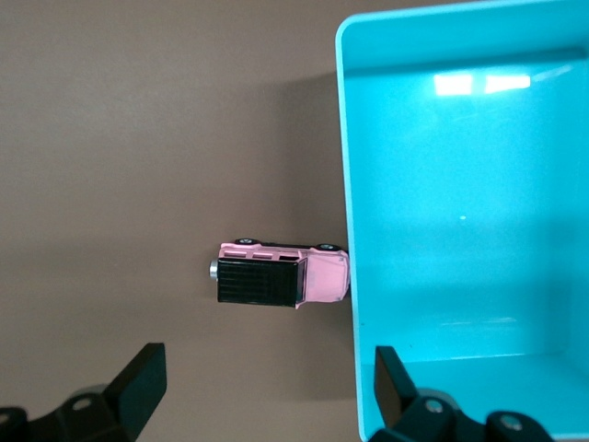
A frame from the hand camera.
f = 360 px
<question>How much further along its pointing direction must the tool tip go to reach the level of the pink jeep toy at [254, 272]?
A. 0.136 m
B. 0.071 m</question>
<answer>A</answer>
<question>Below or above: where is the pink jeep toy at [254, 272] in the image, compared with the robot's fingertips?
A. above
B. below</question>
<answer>A</answer>
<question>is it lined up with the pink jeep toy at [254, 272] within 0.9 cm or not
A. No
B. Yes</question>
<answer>A</answer>
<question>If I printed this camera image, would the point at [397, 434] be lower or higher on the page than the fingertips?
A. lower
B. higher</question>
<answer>A</answer>
